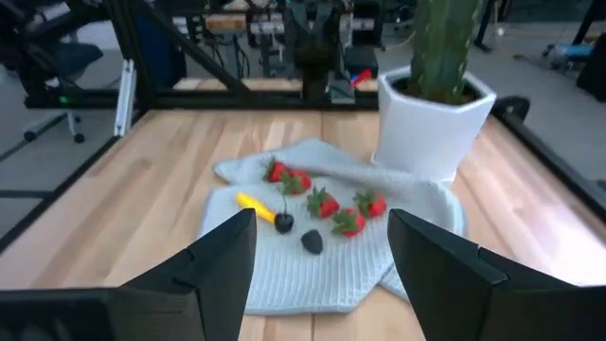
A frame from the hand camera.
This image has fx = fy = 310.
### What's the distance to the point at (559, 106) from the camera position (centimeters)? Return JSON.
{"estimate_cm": 253.8}

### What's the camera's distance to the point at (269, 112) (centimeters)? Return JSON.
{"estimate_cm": 65.0}

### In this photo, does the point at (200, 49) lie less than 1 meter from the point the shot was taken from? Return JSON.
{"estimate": true}

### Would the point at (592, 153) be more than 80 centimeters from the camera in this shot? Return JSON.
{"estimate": true}

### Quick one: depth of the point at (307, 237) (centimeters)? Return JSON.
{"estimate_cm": 35.0}

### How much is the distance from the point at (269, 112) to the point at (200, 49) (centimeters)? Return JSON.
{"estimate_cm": 17.9}

